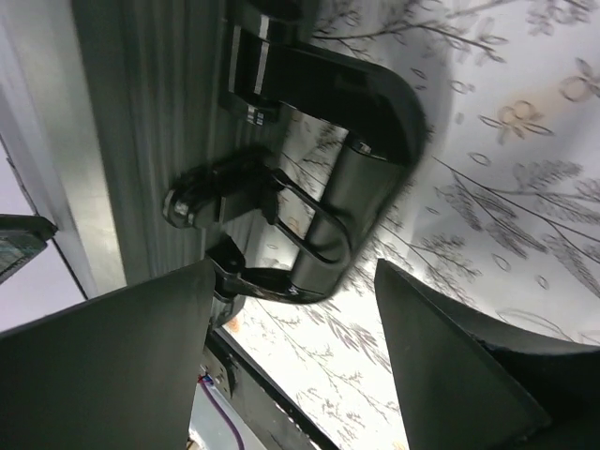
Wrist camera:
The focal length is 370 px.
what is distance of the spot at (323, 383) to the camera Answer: 26.2 centimetres
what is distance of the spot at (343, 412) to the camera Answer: 25.7 centimetres
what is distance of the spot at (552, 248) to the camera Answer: 11.1 centimetres
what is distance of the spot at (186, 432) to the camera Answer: 11.4 centimetres
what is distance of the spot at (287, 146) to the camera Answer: 18.5 centimetres
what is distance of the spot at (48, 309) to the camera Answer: 66.0 centimetres
